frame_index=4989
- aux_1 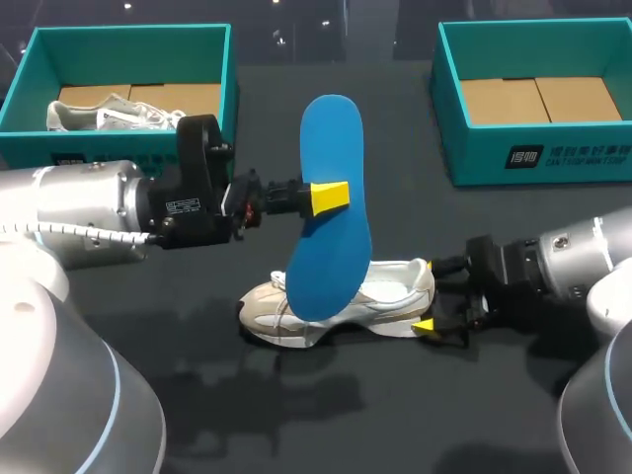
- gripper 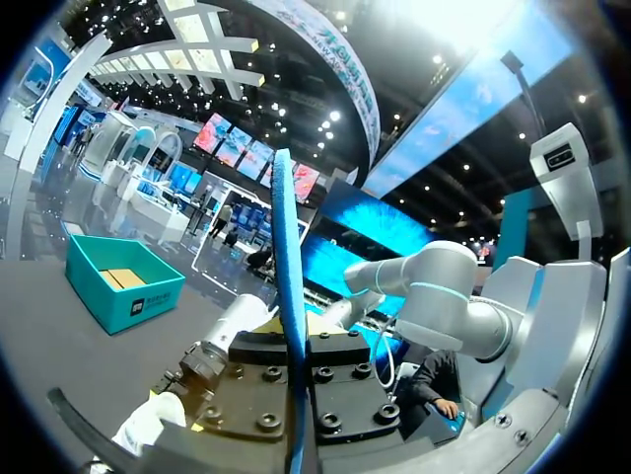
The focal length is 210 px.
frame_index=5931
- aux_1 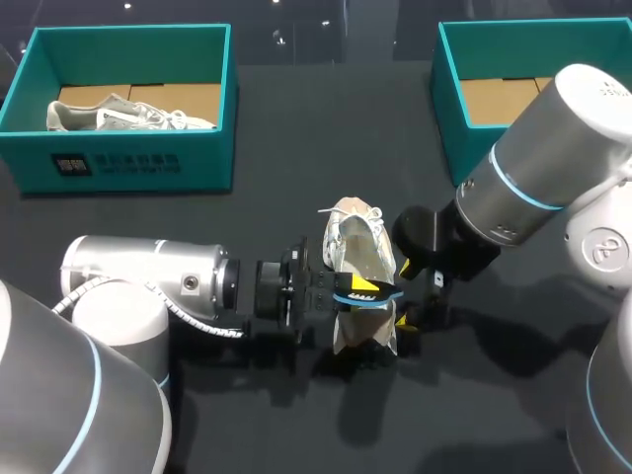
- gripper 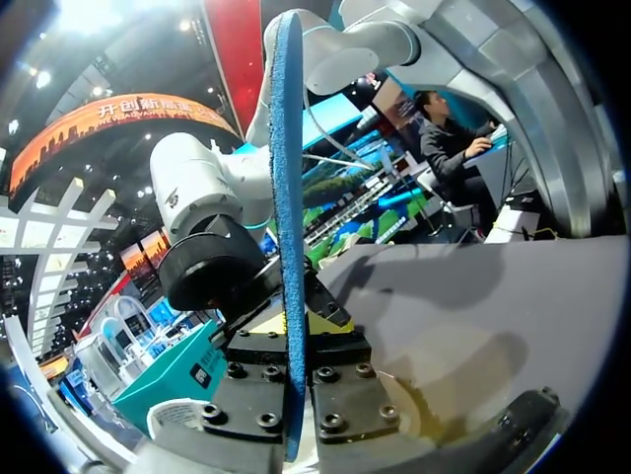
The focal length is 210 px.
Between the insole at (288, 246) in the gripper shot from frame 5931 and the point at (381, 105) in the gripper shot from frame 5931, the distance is 5.4 m.
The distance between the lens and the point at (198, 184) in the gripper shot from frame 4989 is 5.7 m.
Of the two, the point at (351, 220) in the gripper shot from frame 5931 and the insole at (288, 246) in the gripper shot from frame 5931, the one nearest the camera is the insole at (288, 246) in the gripper shot from frame 5931.
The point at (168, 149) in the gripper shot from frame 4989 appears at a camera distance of 4.3 m.
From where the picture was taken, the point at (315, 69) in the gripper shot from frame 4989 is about 3.4 m away.
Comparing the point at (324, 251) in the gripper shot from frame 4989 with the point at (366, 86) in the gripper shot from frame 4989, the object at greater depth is the point at (366, 86) in the gripper shot from frame 4989.
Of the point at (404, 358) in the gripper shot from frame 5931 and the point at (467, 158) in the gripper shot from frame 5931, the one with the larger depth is the point at (467, 158) in the gripper shot from frame 5931.
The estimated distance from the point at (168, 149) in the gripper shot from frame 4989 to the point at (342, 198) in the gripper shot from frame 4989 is 5.0 m.
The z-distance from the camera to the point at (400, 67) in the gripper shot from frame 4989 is 2.7 m.
